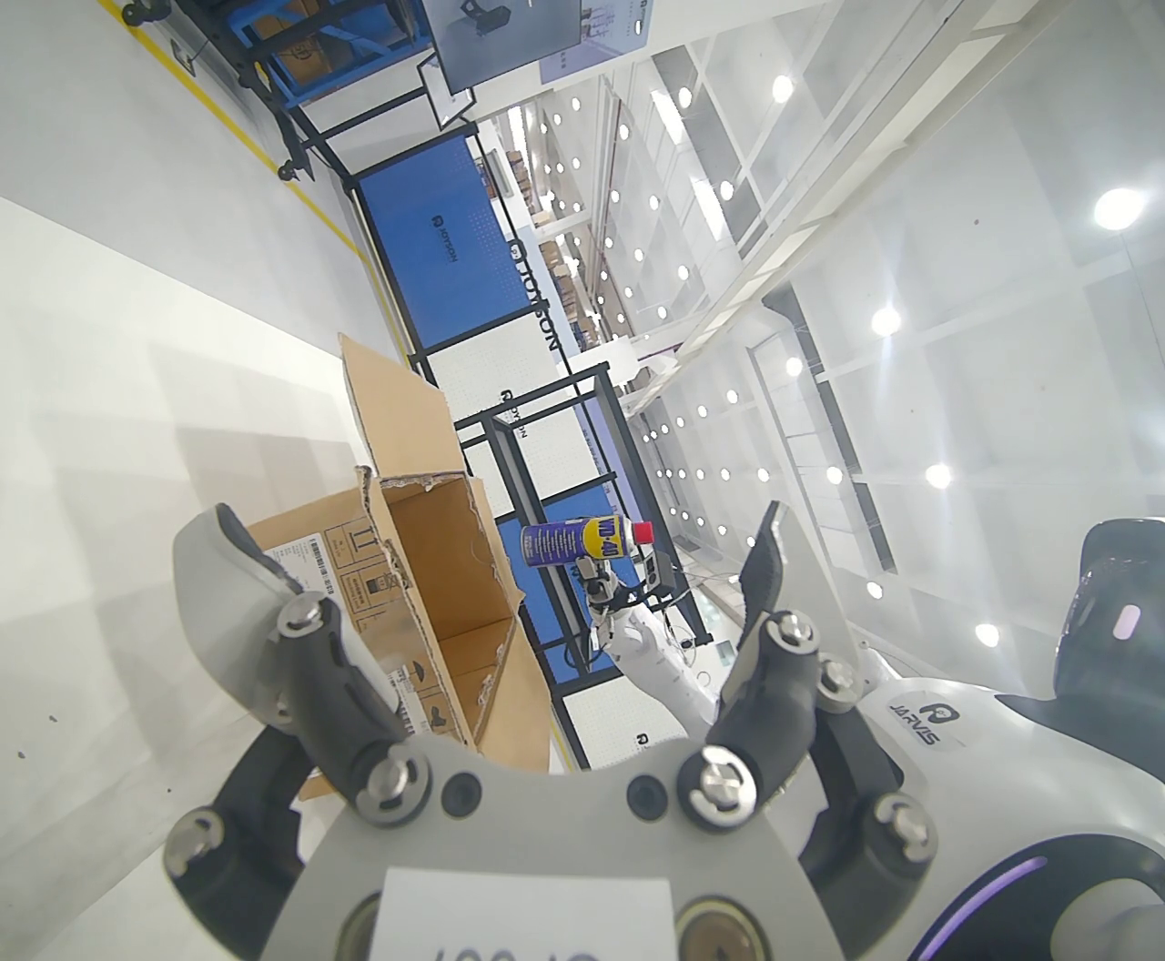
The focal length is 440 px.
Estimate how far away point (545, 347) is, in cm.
334.1
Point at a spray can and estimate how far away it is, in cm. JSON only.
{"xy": [601, 539], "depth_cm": 63.6}
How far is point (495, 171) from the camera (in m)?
3.628
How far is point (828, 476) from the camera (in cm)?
507.4
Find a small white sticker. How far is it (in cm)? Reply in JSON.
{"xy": [434, 915], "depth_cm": 4.7}
